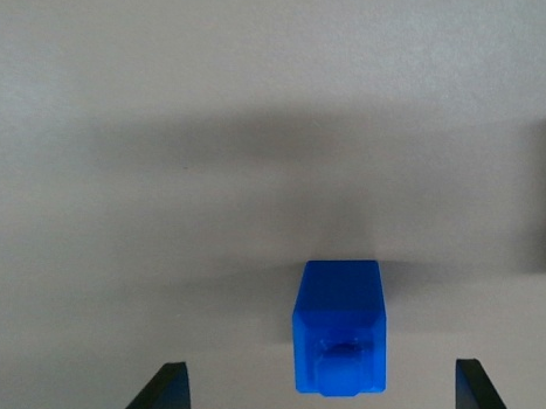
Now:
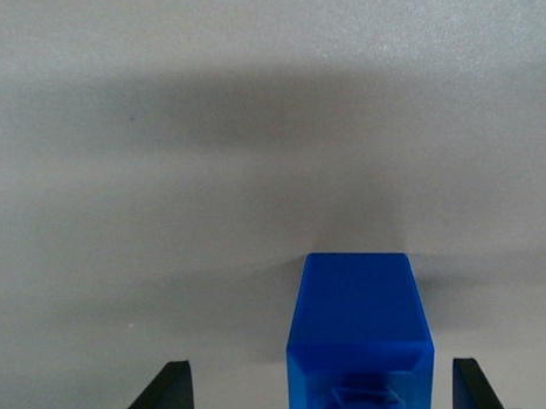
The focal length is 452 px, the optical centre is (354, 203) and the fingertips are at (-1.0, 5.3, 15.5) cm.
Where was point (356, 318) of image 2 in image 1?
[338, 297]
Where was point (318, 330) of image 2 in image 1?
[315, 300]
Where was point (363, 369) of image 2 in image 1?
[342, 327]
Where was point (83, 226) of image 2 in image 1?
[146, 234]
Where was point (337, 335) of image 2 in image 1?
[325, 306]
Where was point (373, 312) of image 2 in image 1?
[350, 294]
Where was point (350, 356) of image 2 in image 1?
[333, 318]
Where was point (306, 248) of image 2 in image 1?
[306, 256]
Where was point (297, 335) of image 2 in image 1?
[300, 306]
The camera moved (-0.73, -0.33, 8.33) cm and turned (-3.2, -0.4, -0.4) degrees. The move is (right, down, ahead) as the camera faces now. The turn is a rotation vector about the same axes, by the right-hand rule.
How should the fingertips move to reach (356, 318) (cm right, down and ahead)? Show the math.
Same point in image 1: (338, 297)
Lens distortion: small
Corrected for the turn = (338, 297) rotated by (3.2, 0.4, 0.4) degrees = (341, 271)
Parallax in y = 271 - 318 = -47 px
Pixels from centre = 271 - 203 = 68 px
Depth = (focal length × move down - pixels from centre × move ahead) / parallax = (452 × (-0.33) - 68 × 8.33) / (-47) = (-149.16 - 566.44) / (-47) = -715.6 / (-47) = 15.2 cm
Right of the camera = (x - centre x) × depth / focal length = (356 - 354) × 15.2 / 452 = 0.1 cm
Down from the camera = (y - centre y) × depth / focal length = (318 - 203) × 15.2 / 452 = 3.9 cm
Offset = (right, down, depth) - fingertips = (0.1, 3.9, 15.2) - (-1.0, 5.3, 15.5) = (1.1, -1.4, -0.3) cm
Would closing now pinch that exact spot? maybe
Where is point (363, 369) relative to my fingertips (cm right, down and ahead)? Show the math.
Same point in image 1: (342, 327)
Lens distortion: small
Corrected for the turn = (342, 327) rotated by (3.2, 0.4, 0.4) degrees = (345, 300)
Parallax in y = 300 - 369 = -69 px
Pixels from centre = 300 - 203 = 97 px
Depth = (focal length × move down - pixels from centre × move ahead) / parallax = (452 × (-0.33) - 97 × 8.33) / (-69) = (-149.16 - 808.01) / (-69) = -957.17 / (-69) = 13.9 cm
Right of the camera = (x - centre x) × depth / focal length = (363 - 354) × 13.9 / 452 = 0.3 cm
Down from the camera = (y - centre y) × depth / focal length = (369 - 203) × 13.9 / 452 = 5.1 cm
Offset = (right, down, depth) - fingertips = (0.3, 5.1, 13.9) - (-1.0, 5.3, 15.5) = (1.3, -0.2, -1.6) cm
Would closing now pinch that exact spot? yes
